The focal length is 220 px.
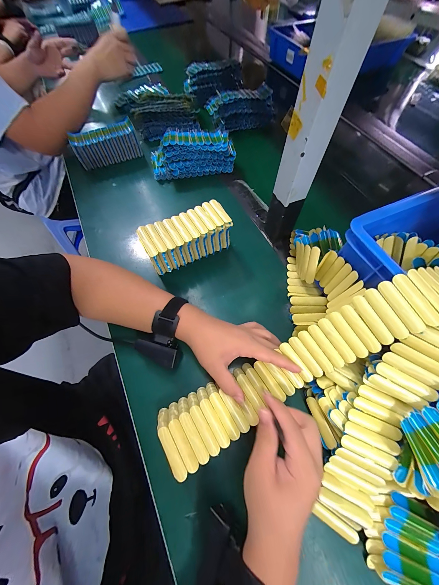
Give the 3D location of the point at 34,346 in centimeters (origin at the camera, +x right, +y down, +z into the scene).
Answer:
(-87.0, 25.5, 103.7)

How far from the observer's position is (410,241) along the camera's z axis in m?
0.31

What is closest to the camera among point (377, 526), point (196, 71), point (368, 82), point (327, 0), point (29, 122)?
point (327, 0)

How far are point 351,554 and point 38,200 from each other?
3.450 feet

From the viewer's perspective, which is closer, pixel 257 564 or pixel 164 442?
pixel 257 564

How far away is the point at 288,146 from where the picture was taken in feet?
1.04

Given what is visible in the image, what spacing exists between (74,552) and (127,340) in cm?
26.0

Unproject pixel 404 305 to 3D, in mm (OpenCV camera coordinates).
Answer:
(204, 15, 243)

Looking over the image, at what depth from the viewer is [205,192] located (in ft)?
1.76

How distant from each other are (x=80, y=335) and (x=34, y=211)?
60.3 cm

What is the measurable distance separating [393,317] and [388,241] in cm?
13.3

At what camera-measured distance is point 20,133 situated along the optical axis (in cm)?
51.8

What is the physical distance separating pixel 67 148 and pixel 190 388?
62.6 cm

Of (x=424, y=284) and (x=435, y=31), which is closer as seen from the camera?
(x=424, y=284)

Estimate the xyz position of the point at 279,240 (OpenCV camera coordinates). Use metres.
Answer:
(0.121, -0.106, 0.447)

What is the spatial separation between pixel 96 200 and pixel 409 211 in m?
0.62

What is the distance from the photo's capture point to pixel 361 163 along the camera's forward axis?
3.157ft

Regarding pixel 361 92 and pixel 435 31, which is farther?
pixel 435 31

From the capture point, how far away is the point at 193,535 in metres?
0.27

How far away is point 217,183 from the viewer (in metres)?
0.55

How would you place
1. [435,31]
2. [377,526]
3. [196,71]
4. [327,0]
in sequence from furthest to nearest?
[435,31], [196,71], [377,526], [327,0]

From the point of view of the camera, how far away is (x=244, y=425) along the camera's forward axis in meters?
0.29

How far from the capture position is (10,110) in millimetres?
478
